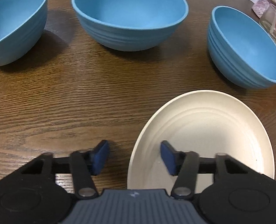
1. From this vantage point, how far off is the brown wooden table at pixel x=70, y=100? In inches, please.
Around 7.1 inches.
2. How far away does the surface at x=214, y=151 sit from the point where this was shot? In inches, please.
7.0 inches, roughly.
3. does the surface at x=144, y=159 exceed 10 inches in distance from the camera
no
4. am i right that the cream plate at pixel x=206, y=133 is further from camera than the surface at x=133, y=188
yes
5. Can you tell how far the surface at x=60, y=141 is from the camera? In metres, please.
Approximately 0.162 metres.
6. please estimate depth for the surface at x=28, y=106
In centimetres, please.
The surface at x=28, y=106 sits about 17.0 centimetres away.
